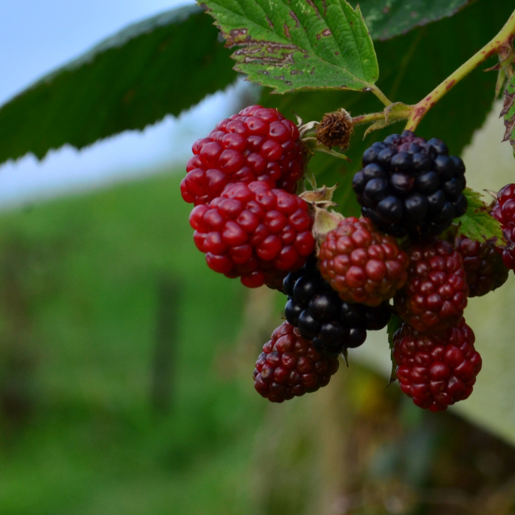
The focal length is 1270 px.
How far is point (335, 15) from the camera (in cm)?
19.5
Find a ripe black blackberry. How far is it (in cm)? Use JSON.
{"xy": [410, 186], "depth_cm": 17.1}
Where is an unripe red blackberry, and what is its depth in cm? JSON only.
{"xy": [244, 154], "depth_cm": 18.2}
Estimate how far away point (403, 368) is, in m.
0.184
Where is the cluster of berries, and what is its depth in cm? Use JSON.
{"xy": [382, 251], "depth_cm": 17.1}
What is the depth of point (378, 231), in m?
0.175
